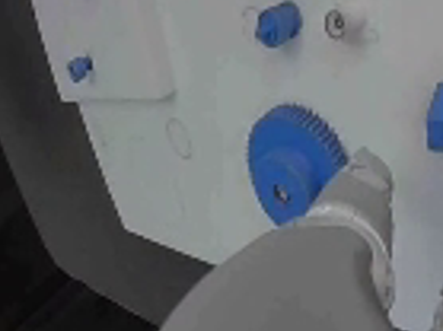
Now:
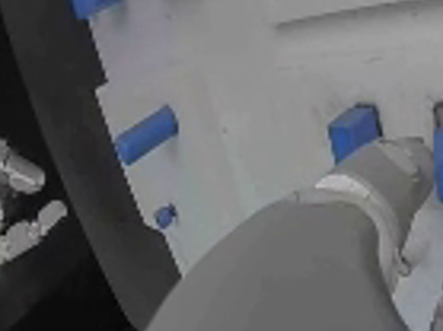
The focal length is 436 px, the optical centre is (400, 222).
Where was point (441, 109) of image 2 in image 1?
out of view
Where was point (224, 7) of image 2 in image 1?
out of view
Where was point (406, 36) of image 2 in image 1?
out of view
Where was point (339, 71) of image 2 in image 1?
out of view
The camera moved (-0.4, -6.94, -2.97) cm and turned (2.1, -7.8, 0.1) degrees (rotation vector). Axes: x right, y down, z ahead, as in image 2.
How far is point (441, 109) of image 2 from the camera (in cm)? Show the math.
In image 1: out of view, so can't triangulate
Estimated depth ≈ 15.1 cm
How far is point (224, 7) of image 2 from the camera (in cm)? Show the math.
In image 1: out of view, so can't triangulate
Estimated depth ≈ 19.7 cm
